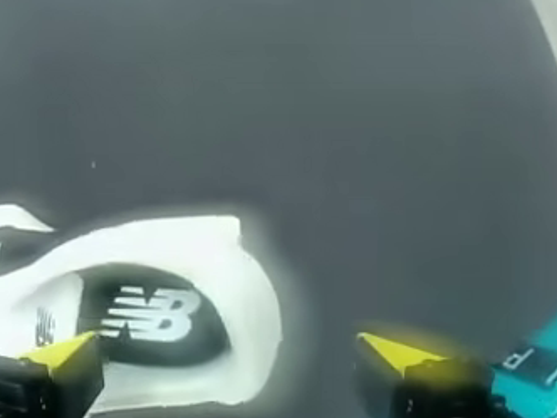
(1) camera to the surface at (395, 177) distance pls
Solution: 0.245 metres
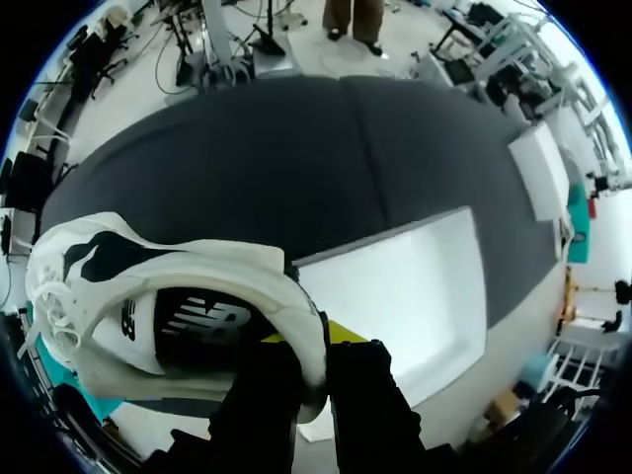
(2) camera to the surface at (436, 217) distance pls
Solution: 0.270 metres
